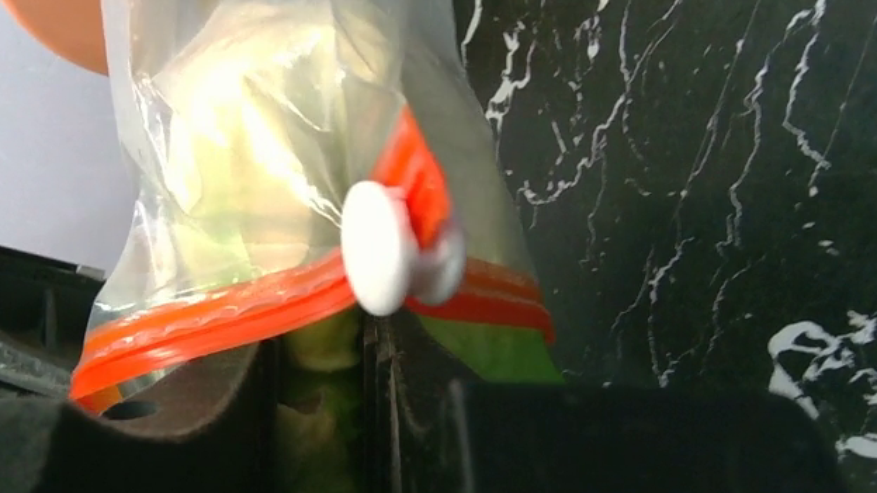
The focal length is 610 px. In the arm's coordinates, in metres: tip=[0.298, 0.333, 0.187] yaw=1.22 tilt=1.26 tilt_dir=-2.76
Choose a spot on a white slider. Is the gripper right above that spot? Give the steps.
White slider: pixel (392, 271)
Where the gripper would land: (748, 252)
Gap right in the image ≈ 0.054 m (measured in the arm's xy plane; from this camera angle, the point appears left of the landing spot)
Gap up in the image ≈ 0.015 m (measured in the arm's xy plane; from this camera angle, the point appears below the landing spot)
Image right, in the arm's axes = (cos(yaw), sin(yaw)) = (cos(1.22), sin(1.22)) = (0.344, 0.939)
Image up, in the arm's axes = (-sin(yaw), cos(yaw)) = (-0.939, 0.344)
Move = gap right × image right + gap up × image up = 0.054 × (0.344, 0.939) + 0.015 × (-0.939, 0.344) = (0.004, 0.056) m
New position = tip + move = (0.298, 0.333) + (0.004, 0.056) = (0.302, 0.389) m
Distance to move = √(0.004² + 0.056²) = 0.056 m
Lined up (within 0.02 m)? 0.056 ≥ 0.02, so no
